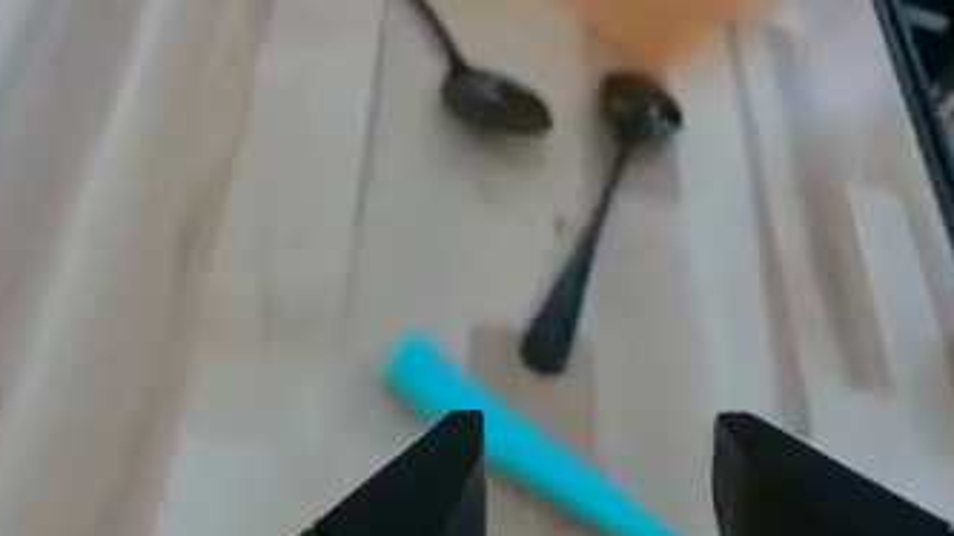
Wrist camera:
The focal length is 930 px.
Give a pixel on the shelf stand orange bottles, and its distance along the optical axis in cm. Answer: No shelf stand orange bottles in view, so I can't say.
